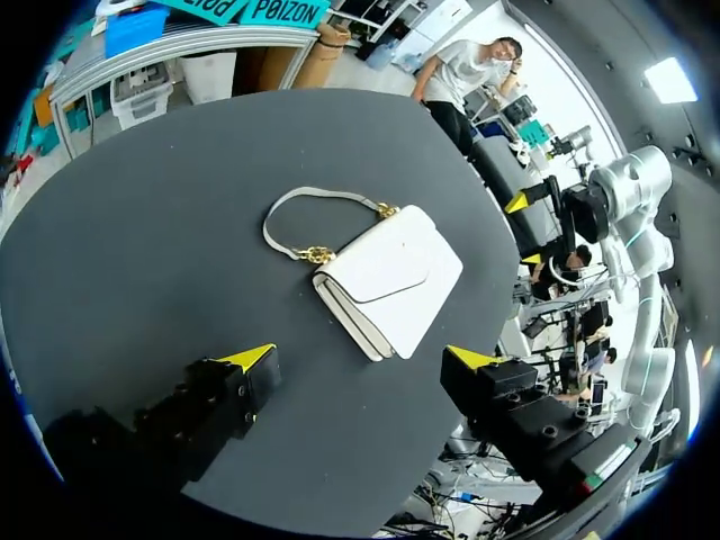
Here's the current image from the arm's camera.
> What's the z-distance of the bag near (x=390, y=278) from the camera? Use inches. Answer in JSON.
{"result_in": 11.0}
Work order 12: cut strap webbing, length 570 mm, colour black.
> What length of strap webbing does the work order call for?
570 mm
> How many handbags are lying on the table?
There is one handbag on the table.
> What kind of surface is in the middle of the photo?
A dark grey tabletop
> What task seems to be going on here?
The robot's grippers seem to be getting ready to handle a white handbag.
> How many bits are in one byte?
Eight bits
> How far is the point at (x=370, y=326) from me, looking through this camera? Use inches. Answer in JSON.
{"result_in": 10.0}
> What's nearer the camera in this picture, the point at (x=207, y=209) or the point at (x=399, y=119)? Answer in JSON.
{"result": "point at (x=207, y=209)"}
